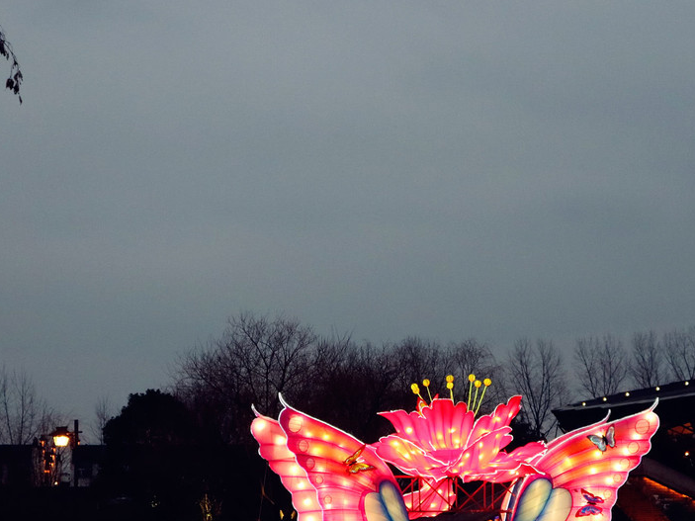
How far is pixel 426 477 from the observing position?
28546 millimetres

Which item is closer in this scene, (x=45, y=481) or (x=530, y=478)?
(x=530, y=478)

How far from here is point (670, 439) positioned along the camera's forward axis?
63.1 metres

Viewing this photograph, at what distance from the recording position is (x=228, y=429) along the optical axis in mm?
56681

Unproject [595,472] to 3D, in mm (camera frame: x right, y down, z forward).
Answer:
(5599, 4776, 29114)

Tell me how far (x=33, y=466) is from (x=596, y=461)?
3499 centimetres

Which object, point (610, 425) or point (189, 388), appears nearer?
point (610, 425)

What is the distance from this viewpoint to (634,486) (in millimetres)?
49011

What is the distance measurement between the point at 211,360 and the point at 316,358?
4983 millimetres

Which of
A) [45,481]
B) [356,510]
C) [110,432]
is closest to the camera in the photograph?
[356,510]

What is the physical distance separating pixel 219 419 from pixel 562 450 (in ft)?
97.5

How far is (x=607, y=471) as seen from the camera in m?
29.1

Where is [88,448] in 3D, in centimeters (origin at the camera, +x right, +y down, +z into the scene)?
(-1571, 1141, 7968)

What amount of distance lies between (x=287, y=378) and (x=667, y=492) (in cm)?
1701

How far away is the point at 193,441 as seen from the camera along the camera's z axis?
55.4m

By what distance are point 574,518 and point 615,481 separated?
1284 mm

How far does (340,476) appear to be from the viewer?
27345mm

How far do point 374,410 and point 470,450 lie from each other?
2631 cm

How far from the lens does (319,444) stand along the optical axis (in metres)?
27.4

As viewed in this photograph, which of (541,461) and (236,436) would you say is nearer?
(541,461)

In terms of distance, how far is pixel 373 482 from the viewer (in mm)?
27648

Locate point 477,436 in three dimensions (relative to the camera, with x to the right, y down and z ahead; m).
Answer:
(2.83, 3.85, 28.36)

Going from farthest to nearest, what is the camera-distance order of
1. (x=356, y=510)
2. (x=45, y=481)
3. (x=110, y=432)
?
(x=110, y=432) → (x=45, y=481) → (x=356, y=510)
